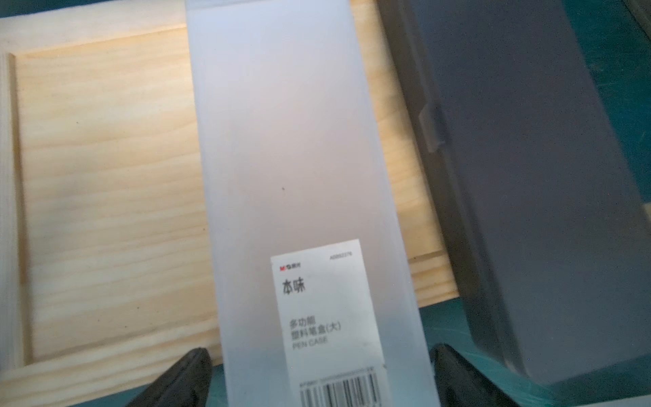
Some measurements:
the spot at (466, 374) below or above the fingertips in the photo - below
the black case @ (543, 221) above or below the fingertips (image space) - above
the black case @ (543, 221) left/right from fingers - right by 8.8 centimetres
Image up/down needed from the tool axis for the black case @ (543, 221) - up
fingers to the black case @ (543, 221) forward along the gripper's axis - 1.8 centimetres
